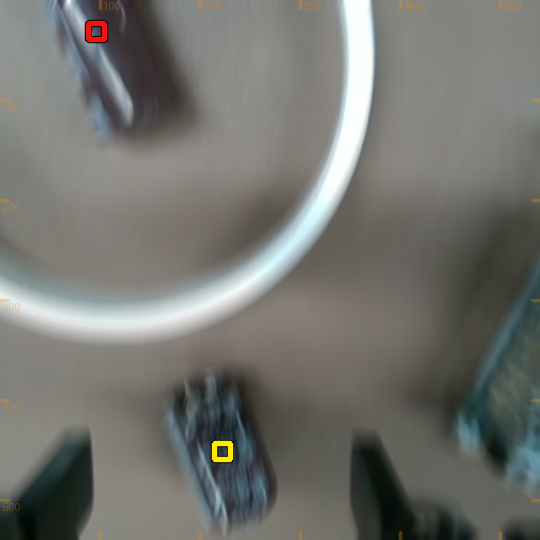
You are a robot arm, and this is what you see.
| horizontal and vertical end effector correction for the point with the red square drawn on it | left 3.5 cm; up 13.2 cm |
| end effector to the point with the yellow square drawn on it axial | 2.3 cm |
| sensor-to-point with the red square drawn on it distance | 15.4 cm |
